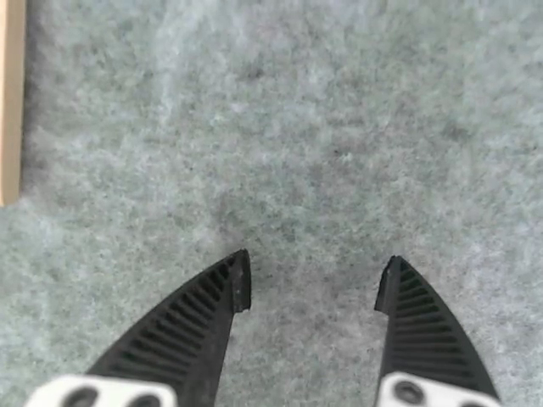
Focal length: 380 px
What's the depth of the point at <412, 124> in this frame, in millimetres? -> 119 millimetres.
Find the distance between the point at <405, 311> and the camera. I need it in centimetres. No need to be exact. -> 10 centimetres.
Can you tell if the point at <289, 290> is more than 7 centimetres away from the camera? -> Yes.
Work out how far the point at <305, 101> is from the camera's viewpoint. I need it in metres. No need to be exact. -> 0.11 metres.
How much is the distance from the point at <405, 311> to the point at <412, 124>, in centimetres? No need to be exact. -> 6 centimetres.
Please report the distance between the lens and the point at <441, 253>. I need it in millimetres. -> 128 millimetres.
